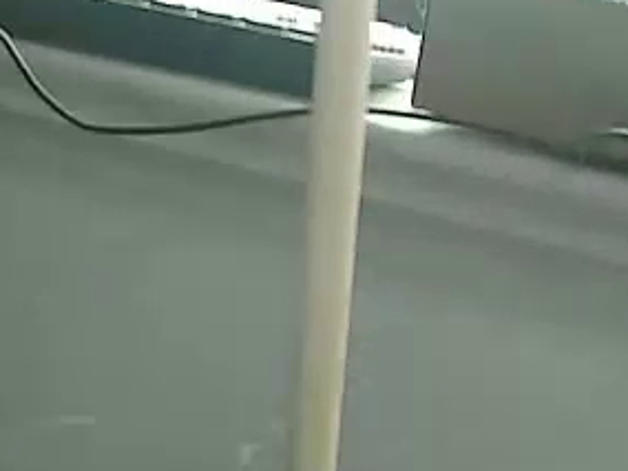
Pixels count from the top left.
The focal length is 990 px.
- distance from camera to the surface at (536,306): 367 millimetres
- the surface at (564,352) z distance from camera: 367 millimetres
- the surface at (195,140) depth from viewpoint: 386 millimetres
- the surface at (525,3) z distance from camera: 333 millimetres
